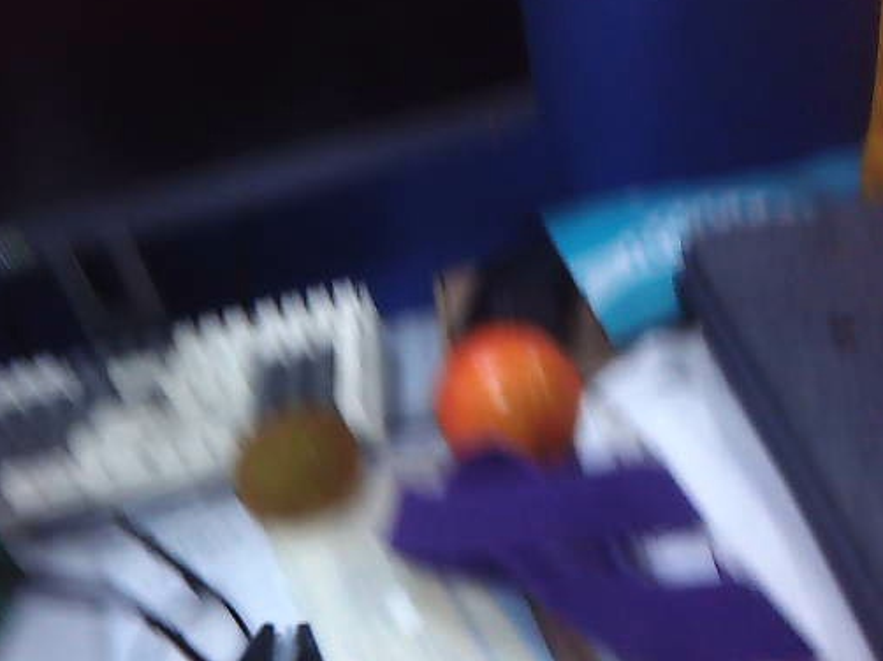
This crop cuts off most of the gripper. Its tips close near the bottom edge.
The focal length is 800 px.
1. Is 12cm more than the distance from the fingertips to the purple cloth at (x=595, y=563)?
no
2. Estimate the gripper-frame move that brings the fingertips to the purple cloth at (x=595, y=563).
9.6cm right, 15.7cm down, 15.3cm forward
